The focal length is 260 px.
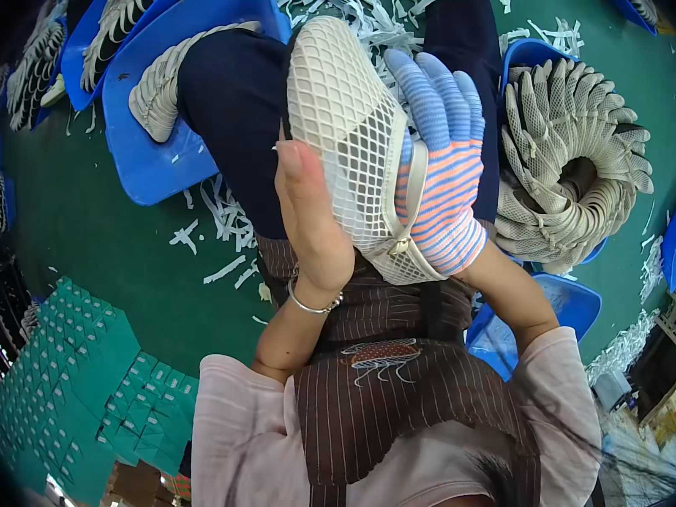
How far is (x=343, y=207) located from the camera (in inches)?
5.19

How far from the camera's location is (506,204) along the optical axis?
0.44 m

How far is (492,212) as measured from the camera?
397mm

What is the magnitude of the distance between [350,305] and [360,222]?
0.21 m

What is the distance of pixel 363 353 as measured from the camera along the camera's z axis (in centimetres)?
25.9

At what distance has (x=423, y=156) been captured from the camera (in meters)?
0.14

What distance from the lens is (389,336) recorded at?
30.5 cm

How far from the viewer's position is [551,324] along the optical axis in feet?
0.78

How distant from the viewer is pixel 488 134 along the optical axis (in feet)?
1.21

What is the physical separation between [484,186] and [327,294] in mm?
345

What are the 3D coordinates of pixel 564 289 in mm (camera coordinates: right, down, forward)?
(939, 144, 763)

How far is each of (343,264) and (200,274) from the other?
896mm

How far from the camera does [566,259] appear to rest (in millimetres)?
445

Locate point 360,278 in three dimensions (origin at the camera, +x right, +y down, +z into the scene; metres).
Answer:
(0.029, 0.032, 0.334)

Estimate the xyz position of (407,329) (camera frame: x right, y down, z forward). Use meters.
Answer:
(0.087, 0.094, 0.306)
